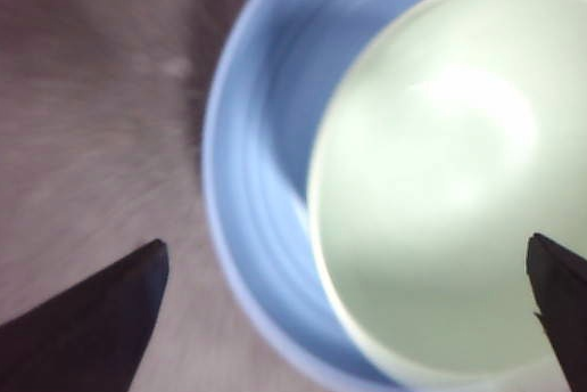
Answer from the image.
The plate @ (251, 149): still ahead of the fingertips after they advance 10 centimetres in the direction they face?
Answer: No.
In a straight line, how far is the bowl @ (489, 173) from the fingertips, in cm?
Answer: 11.8 centimetres.
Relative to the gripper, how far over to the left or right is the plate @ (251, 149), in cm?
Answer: 3.8 centimetres to the left.
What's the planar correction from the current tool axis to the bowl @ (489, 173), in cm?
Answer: 6.0 centimetres to the right / 2.7 centimetres down.
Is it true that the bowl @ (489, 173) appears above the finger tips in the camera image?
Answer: Yes.
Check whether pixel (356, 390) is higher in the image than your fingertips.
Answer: No.
